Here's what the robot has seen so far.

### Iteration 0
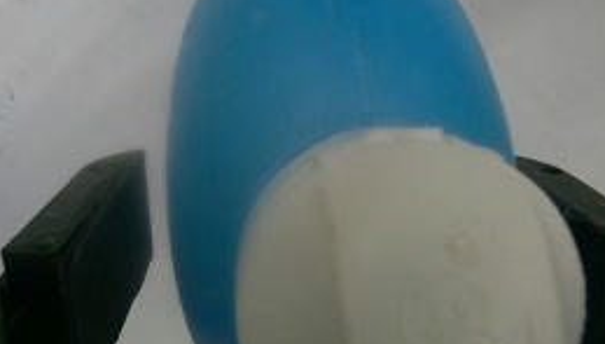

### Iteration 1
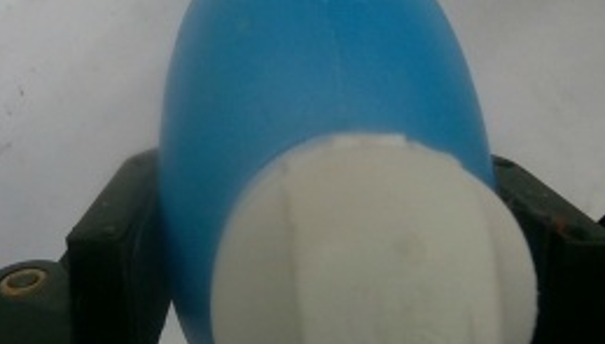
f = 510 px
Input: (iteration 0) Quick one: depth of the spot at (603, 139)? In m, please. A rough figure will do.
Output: 0.25 metres
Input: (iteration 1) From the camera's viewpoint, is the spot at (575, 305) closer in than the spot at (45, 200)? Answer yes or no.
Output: yes
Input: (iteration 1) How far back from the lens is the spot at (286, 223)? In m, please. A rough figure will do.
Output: 0.04 metres
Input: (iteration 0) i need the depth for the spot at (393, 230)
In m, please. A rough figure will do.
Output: 0.04 metres
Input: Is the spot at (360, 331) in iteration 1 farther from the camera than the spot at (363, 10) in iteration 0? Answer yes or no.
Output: no
